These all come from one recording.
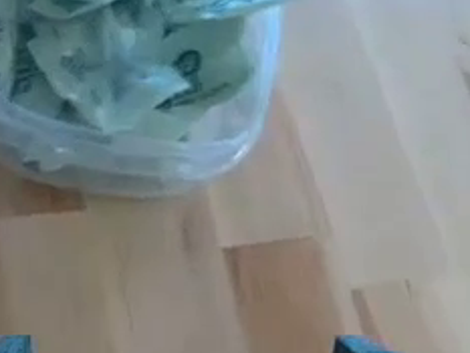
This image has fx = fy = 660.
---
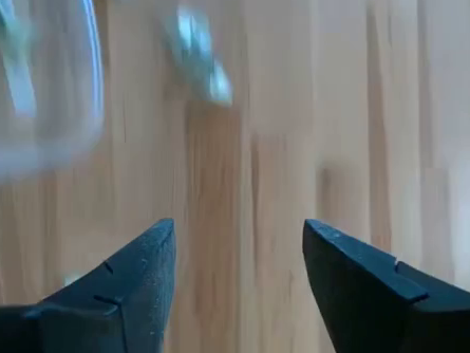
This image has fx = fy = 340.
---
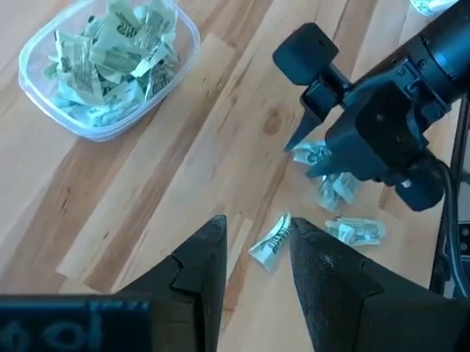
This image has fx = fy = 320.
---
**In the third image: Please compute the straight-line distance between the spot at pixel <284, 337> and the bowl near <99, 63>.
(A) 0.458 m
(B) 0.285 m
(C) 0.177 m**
(B) 0.285 m

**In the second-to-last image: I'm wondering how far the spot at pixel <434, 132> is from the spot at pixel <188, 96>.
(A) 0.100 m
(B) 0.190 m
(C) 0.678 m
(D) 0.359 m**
(B) 0.190 m

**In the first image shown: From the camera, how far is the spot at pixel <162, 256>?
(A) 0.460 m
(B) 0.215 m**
(B) 0.215 m

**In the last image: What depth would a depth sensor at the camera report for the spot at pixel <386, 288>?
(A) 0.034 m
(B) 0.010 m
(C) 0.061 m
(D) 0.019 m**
(C) 0.061 m

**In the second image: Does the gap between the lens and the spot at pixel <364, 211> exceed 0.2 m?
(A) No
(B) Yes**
(B) Yes

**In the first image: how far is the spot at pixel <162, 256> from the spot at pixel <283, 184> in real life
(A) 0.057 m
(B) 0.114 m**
(A) 0.057 m

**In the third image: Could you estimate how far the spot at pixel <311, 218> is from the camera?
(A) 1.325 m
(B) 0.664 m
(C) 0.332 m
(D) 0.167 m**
(C) 0.332 m

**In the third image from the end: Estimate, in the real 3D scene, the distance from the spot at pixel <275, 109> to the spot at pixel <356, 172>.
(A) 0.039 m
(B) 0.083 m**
(A) 0.039 m

